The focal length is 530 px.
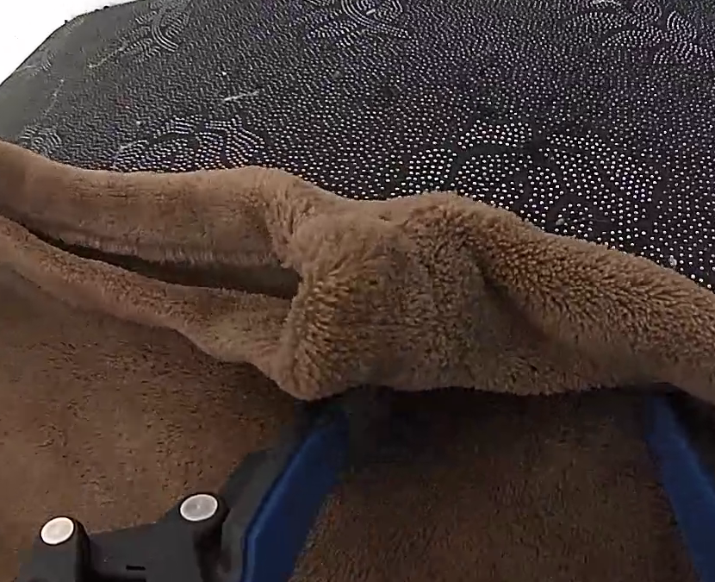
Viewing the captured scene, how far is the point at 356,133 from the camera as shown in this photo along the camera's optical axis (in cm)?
22.6

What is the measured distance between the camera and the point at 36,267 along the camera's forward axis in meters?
0.172

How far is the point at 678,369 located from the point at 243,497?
0.083 m

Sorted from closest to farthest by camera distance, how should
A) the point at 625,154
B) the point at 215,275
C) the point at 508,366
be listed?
the point at 508,366, the point at 215,275, the point at 625,154

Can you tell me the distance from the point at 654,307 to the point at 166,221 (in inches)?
5.17

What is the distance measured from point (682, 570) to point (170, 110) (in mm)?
302

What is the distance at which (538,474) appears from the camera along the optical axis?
0.122m

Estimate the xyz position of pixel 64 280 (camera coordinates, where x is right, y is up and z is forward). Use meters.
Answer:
(-0.107, 0.002, 0.169)

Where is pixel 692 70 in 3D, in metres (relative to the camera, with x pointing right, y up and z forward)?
(0.163, 0.112, 0.208)

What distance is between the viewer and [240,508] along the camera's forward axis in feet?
0.280

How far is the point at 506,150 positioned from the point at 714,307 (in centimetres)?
13.5

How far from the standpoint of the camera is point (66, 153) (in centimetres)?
27.3

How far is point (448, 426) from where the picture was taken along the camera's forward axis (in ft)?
0.442

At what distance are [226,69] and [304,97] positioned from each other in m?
0.069

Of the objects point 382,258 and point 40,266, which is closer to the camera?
point 382,258

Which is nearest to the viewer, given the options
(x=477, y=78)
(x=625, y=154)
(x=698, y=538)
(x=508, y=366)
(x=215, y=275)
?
(x=698, y=538)

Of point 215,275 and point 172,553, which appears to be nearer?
point 172,553

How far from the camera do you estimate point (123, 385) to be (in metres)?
0.165

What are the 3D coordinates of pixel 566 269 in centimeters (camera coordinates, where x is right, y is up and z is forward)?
(4.0, 0.4, 9.6)

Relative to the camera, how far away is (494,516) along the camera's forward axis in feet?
0.394

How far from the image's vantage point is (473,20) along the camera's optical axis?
26.4 cm

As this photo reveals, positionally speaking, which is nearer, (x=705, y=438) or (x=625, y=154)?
(x=705, y=438)
